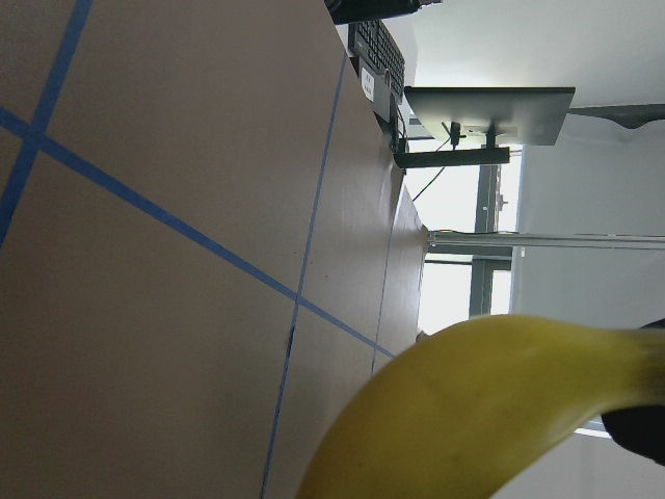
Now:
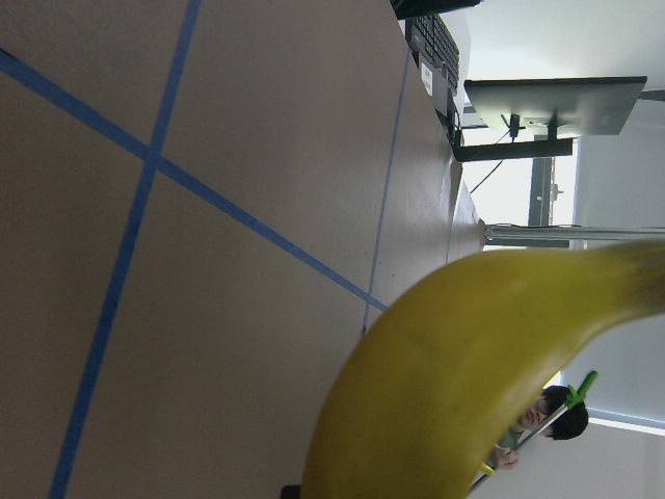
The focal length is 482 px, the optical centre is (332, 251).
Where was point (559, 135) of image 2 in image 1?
[497, 144]
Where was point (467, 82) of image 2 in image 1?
[407, 88]
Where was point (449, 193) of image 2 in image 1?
[389, 198]
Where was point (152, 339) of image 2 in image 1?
[31, 333]
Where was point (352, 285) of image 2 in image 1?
[279, 284]
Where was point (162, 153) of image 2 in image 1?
[46, 133]
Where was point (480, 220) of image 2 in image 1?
[423, 227]
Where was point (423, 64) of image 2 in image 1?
[364, 69]
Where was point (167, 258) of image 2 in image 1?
[52, 245]
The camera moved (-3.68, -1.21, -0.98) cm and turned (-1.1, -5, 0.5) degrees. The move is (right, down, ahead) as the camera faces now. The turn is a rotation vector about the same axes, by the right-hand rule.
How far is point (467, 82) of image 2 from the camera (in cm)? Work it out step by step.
Same point in image 1: (407, 88)
Lens distortion: small
With the camera's turn undone = (407, 88) rotated by (1.1, 5, -0.5) degrees = (450, 74)
Parallax in x = 450 - 467 = -17 px
Pixels from centre = 450 - 332 = 118 px
Depth = (focal length * move right - pixels from centre * move ahead) / parallax = (482 * (-3.68) - 118 * (-0.98)) / (-17) = (-1773.76 - (-115.64)) / (-17) = -1658.12 / (-17) = 97.5 cm
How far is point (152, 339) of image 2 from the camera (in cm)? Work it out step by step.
Same point in image 1: (31, 333)
Lens distortion: small
With the camera's turn undone = (31, 333) rotated by (1.1, 5, -0.5) degrees = (88, 322)
Parallax in x = 88 - 152 = -64 px
Pixels from centre = 88 - 332 = -244 px
Depth = (focal length * move right - pixels from centre * move ahead) / parallax = (482 * (-3.68) - (-244) * (-0.98)) / (-64) = (-1773.76 - 239.12) / (-64) = -2012.88 / (-64) = 31.5 cm
